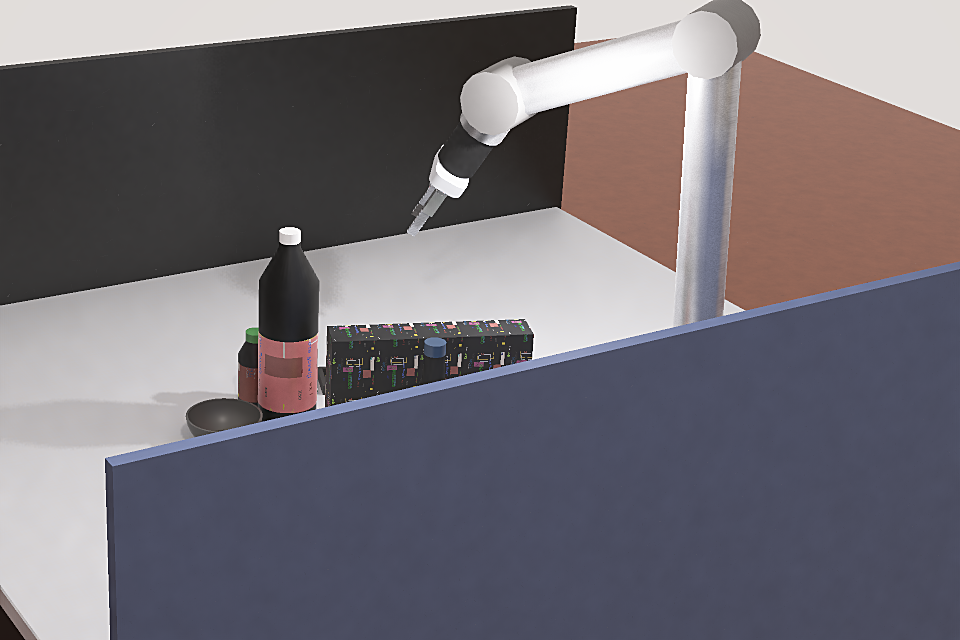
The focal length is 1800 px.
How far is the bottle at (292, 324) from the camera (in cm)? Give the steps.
True size: about 8.5 cm
Edges: (258, 324), (317, 324)
Size in the image = 317 - 258 = 59 px
Depth = focal length * true size / size in the image = 1800 * 8.5 / 59 = 259.3 cm
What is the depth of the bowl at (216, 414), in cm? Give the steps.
True size: about 10.4 cm
Edges: (187, 421), (256, 406)
Size in the image = sqrt((256 - 187)^2 + (421 - 406)^2) = 71 px
Depth = focal length * true size / size in the image = 1800 * 10.4 / 71 = 263.7 cm
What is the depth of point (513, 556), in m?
2.171
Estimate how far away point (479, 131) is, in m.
2.723
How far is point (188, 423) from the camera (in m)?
2.611
